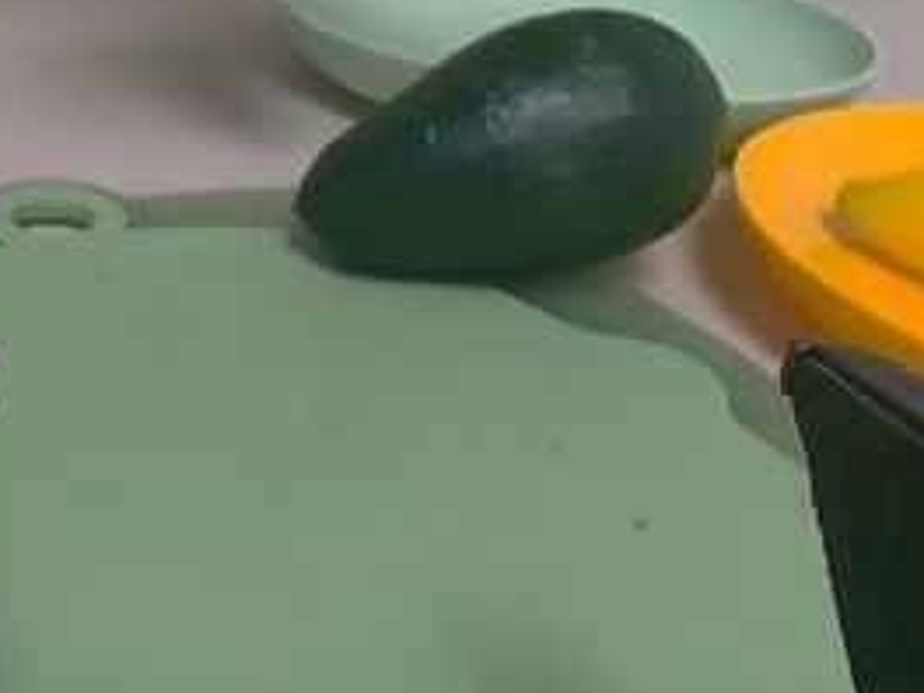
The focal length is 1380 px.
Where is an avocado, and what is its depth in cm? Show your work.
Pixel: (558, 145)
Edge pixels: (338, 254), (707, 69)
Span in pixels = sqrt((707 - 338)**2 + (254 - 69)**2) = 413 px
True span ~ 9.0 cm
Depth = focal length * true span / span in pixels = 1380 * 9.0 / 413 = 30.1 cm
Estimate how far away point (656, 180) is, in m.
0.290
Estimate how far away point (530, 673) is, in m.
0.185
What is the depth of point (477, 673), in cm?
18.4
